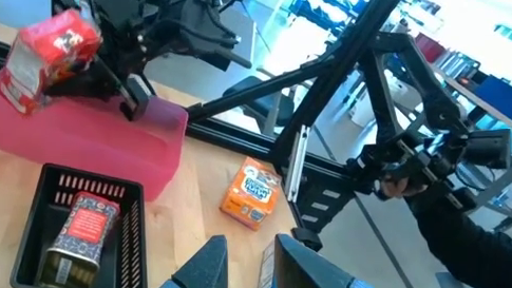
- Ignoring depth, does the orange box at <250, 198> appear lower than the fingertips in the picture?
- No.
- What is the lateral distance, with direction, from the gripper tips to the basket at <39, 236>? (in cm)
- Approximately 19 centimeters to the left.
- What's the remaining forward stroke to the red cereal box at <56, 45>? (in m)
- It's 0.25 meters.
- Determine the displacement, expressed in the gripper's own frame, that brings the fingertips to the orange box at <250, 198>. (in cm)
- You'd move 4 centimeters to the right, 14 centimeters down and 38 centimeters forward.
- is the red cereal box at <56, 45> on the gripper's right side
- no
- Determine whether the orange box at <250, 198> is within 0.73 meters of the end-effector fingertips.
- yes
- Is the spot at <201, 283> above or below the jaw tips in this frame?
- The spot at <201, 283> appears below the jaw tips in the frame.
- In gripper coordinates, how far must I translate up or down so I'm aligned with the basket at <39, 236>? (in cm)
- The up/down move of the end effector in its own frame that lines it up with the basket at <39, 236> is 11 centimeters down.
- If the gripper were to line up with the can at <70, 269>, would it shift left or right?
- Looks like left.
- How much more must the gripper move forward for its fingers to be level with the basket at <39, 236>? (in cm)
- The basket at <39, 236> is 21 centimeters ahead.
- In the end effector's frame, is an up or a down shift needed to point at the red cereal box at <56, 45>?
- Go up.
